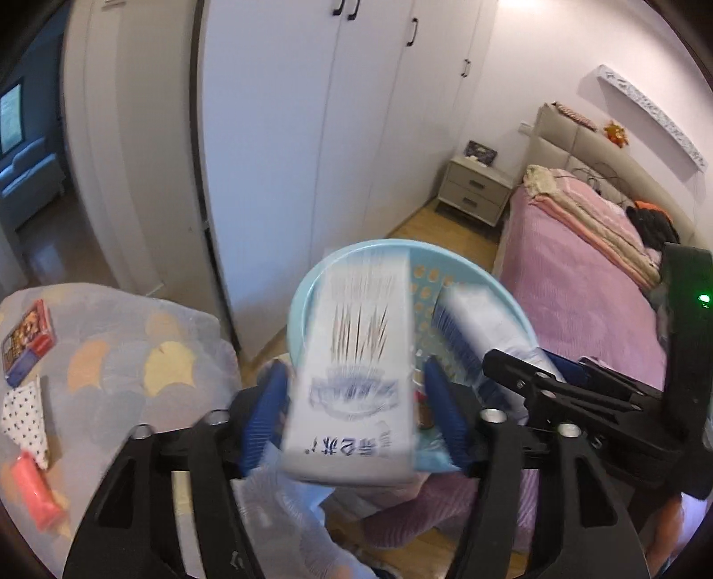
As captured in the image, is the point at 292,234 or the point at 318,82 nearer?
the point at 318,82

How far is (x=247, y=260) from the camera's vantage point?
61.8 centimetres

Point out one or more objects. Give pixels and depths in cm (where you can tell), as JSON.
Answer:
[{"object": "light blue perforated basket", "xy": [307, 293]}, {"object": "patterned cloth", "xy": [133, 356], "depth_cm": 15.1}, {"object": "red snack pack", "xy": [26, 342]}, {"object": "white milk carton", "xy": [356, 379]}, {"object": "nightstand", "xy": [477, 186], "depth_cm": 166.5}, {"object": "pink bed", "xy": [579, 293], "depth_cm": 69.2}]

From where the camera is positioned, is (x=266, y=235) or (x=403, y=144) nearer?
(x=266, y=235)

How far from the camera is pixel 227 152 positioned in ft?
1.303

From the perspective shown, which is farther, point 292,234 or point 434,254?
point 292,234

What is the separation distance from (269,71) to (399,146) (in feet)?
2.640

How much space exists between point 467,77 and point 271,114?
158.3 cm

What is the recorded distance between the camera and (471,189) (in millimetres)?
1705

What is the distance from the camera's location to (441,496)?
1.084 ft

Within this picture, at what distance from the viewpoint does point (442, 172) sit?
6.274ft

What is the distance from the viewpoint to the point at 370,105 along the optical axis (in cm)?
69.7

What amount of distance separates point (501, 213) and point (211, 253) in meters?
1.839

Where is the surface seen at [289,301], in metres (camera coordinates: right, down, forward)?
(-0.233, 0.020, 0.931)

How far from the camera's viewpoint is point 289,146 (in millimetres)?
536

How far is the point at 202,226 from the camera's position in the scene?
18.68 inches

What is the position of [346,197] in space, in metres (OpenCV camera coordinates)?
(-0.037, -0.337, 0.905)

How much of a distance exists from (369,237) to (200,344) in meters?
1.160
